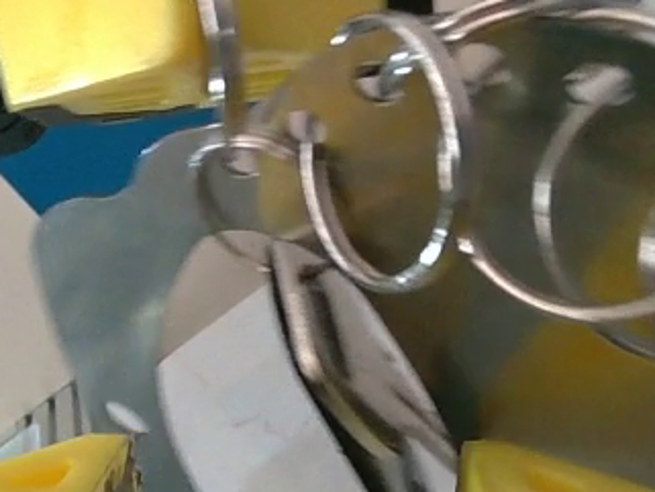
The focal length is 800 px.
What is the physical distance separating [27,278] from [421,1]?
0.69 m

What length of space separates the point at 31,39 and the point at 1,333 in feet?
2.50

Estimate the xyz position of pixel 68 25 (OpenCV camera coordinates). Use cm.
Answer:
(-2.8, -2.3, 8.2)

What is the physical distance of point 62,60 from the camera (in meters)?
0.09

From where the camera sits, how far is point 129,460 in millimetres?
91

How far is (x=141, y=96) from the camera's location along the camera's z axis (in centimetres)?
8.6

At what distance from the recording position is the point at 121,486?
0.09m

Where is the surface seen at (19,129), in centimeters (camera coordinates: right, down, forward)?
(-9.8, -3.7, 24.7)

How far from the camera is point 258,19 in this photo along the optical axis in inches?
3.08

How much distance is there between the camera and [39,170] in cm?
72.7

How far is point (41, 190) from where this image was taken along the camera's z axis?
0.73 metres

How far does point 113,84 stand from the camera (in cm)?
8.3

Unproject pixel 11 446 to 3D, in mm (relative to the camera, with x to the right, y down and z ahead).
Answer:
(-319, 201, 805)

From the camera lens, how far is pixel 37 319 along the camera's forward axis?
790mm
